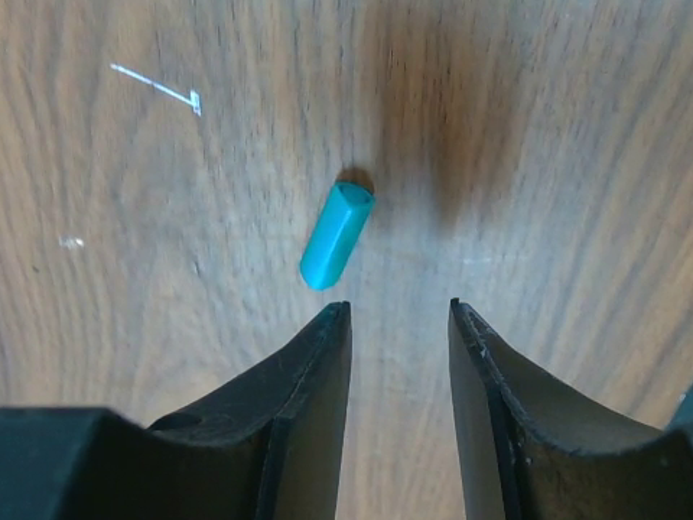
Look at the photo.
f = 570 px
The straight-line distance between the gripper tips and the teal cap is 32 millimeters.
